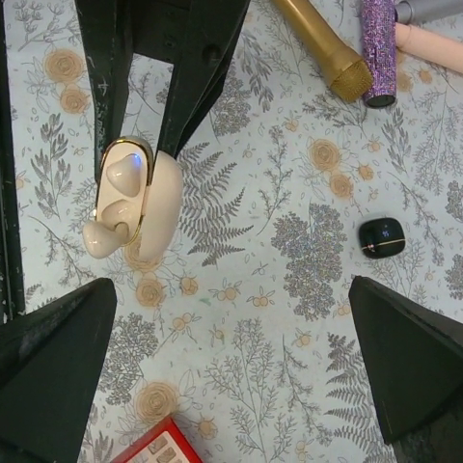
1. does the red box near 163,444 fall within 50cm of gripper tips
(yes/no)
Yes
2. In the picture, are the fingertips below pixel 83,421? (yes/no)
No
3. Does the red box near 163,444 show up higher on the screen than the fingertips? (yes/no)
No
